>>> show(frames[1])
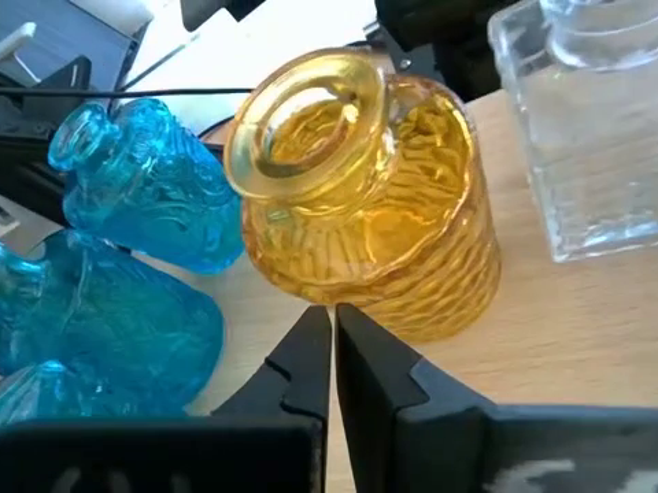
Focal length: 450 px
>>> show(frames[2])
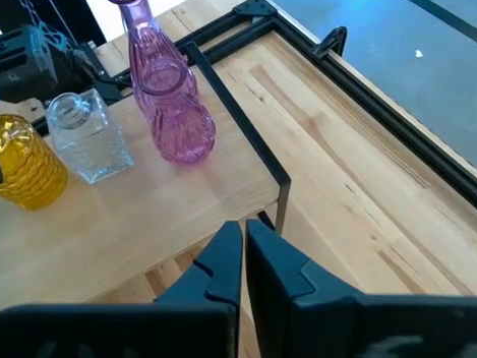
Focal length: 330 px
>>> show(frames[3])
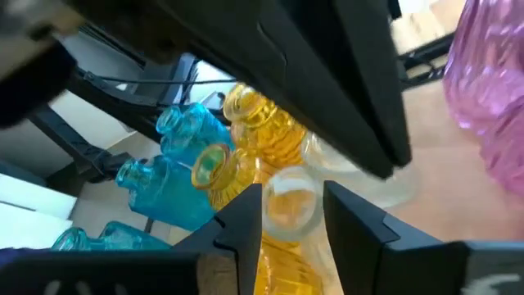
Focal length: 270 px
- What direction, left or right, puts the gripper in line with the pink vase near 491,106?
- With the gripper as reference, the pink vase near 491,106 sits to the right.
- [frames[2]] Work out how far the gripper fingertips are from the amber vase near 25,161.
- The separation between the fingertips and the amber vase near 25,161 measures 10.2 in.
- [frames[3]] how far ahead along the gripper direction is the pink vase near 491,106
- The fingertips would come level with the pink vase near 491,106 after a forward move of 2.9 in.
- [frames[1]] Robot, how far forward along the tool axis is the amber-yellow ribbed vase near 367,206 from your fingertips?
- Only counting the approach direction, the amber-yellow ribbed vase near 367,206 is forward of the fingertip plane by 0.9 in.
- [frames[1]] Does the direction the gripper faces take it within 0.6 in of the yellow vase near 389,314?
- No.
